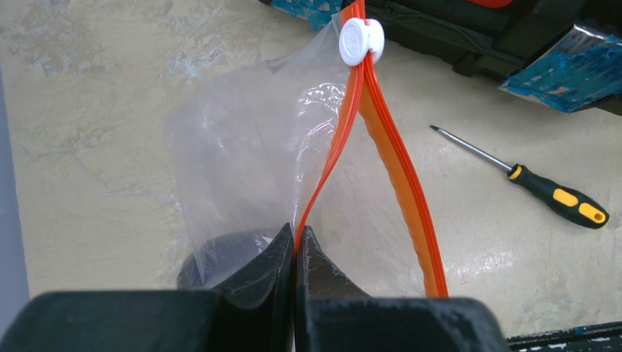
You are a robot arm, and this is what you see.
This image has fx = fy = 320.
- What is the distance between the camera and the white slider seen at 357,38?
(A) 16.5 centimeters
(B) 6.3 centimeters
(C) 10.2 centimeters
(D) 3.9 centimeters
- C
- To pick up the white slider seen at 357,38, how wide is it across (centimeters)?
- 1.5 centimeters
